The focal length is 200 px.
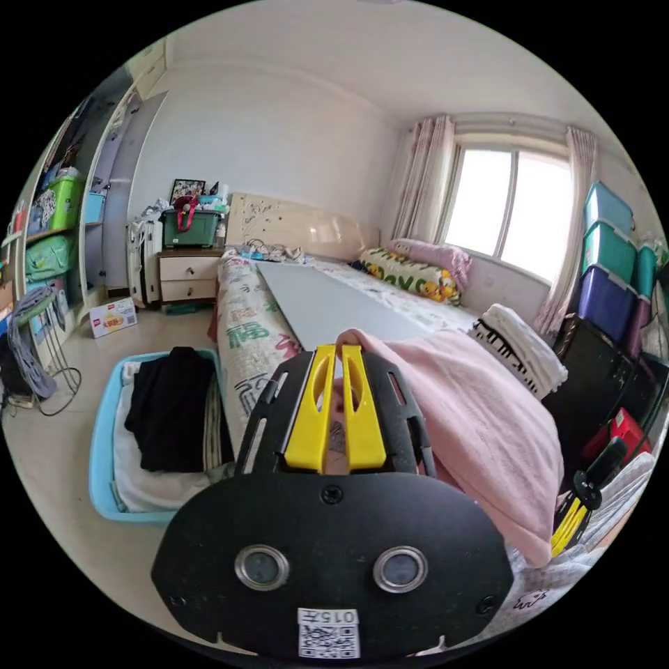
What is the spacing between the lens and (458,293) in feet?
7.712

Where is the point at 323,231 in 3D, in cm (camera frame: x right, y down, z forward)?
(-20.4, -184.0, 298.0)

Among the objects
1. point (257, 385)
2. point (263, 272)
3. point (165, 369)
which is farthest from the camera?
point (263, 272)

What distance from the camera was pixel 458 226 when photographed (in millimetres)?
2520

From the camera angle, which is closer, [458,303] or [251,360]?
[251,360]

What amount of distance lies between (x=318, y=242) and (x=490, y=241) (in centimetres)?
274.6

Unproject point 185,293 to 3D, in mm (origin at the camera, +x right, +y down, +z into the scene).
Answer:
(-1696, -541, 1763)

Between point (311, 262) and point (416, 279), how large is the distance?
1.337 metres

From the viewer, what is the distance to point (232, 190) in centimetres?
203.0

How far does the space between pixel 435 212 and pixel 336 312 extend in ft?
9.827

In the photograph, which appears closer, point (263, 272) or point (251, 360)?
point (251, 360)

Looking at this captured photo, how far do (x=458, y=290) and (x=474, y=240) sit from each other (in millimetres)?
1003

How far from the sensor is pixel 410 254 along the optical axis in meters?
2.380

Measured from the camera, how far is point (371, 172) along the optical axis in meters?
2.787

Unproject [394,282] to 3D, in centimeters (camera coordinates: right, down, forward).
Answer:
(72.2, -72.5, 228.8)

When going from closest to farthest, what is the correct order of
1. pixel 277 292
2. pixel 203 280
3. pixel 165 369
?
pixel 165 369 → pixel 277 292 → pixel 203 280

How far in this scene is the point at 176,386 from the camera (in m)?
0.566

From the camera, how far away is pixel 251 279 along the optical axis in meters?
1.163

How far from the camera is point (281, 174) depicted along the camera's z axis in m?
2.242

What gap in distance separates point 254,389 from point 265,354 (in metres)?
0.129

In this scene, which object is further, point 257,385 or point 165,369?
point 165,369

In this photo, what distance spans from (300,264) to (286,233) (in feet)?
3.169

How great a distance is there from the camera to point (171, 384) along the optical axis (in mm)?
560
